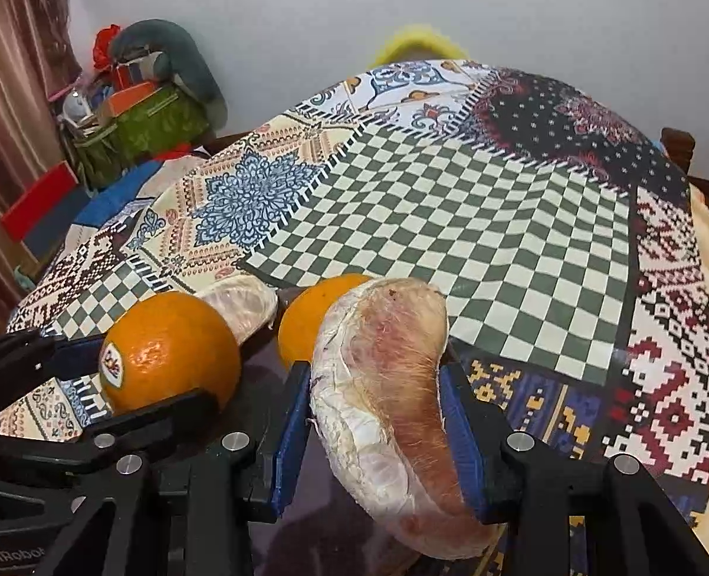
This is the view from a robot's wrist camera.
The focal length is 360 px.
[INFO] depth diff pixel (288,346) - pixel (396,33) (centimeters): -83.6
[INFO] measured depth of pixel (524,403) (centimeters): 14.6
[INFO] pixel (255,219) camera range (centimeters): 31.5
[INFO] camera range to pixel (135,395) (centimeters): 11.3
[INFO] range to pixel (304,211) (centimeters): 30.8
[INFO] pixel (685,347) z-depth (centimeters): 13.2
